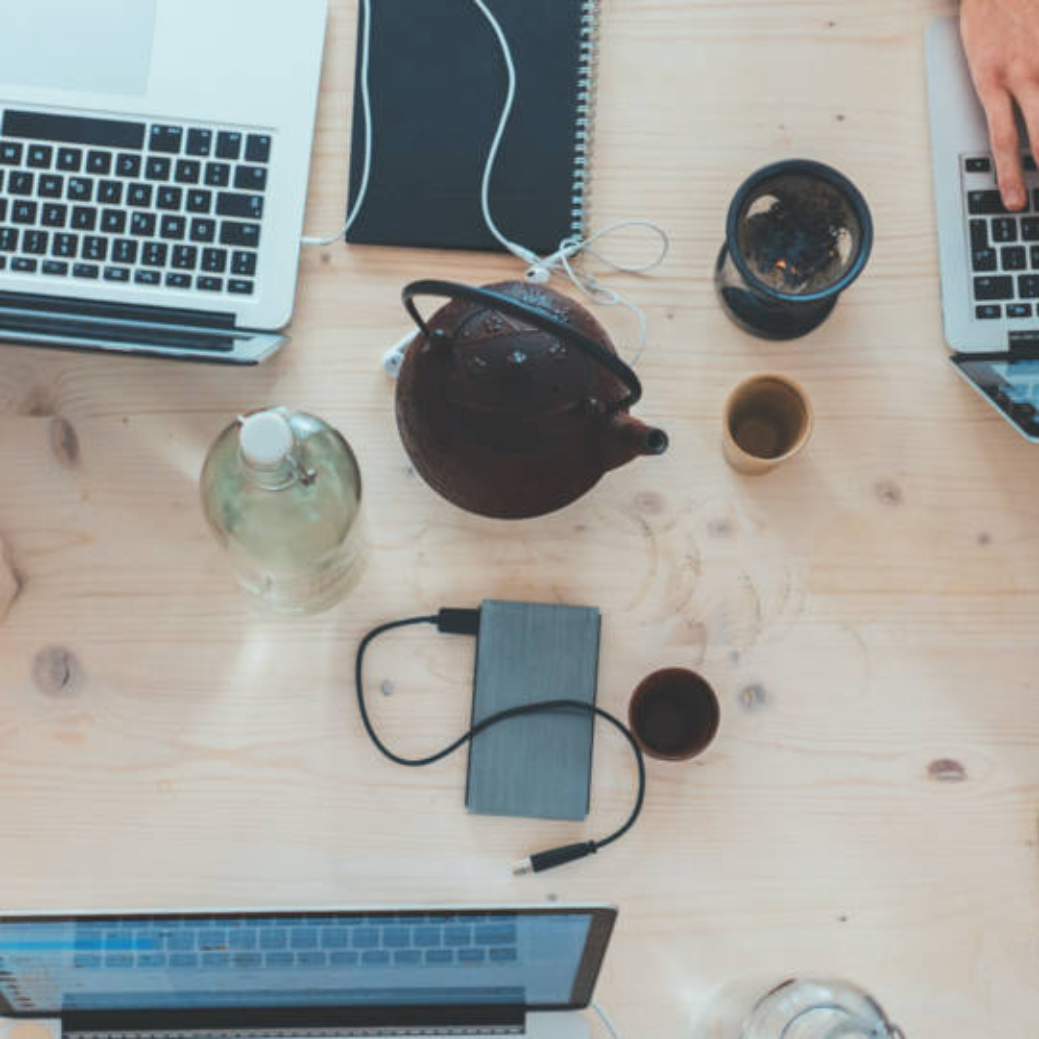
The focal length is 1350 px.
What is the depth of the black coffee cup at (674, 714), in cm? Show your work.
Edge pixels: (674, 666), (674, 762)
Real span: about 7.3 cm
Span in the image = 762 - 666 = 96 px
Depth = focal length * real span / span in the image = 1350 * 7.3 / 96 = 102.7 cm
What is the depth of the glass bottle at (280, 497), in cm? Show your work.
Edge pixels: (280, 406), (280, 609)
Real span: about 14.0 cm
Span in the image = 609 - 406 = 203 px
Depth = focal length * real span / span in the image = 1350 * 14.0 / 203 = 93.1 cm
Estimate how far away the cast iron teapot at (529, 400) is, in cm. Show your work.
Edge pixels: (399, 435), (667, 435)
Real span: about 16.8 cm
Span in the image = 667 - 399 = 268 px
Depth = focal length * real span / span in the image = 1350 * 16.8 / 268 = 84.6 cm
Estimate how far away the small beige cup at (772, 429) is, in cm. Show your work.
Edge pixels: (765, 373), (764, 474)
Real span: about 7.6 cm
Span in the image = sqrt((765 - 764)^2 + (474 - 373)^2) = 101 px
Depth = focal length * real span / span in the image = 1350 * 7.6 / 101 = 101.6 cm
